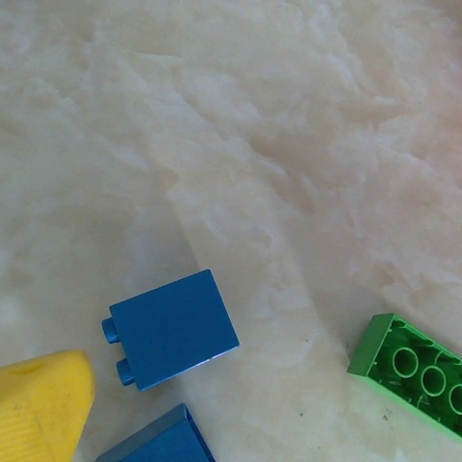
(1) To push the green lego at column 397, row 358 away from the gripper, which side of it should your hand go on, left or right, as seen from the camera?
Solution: Left.
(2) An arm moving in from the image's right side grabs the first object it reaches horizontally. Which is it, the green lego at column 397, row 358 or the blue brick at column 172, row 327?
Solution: The green lego.
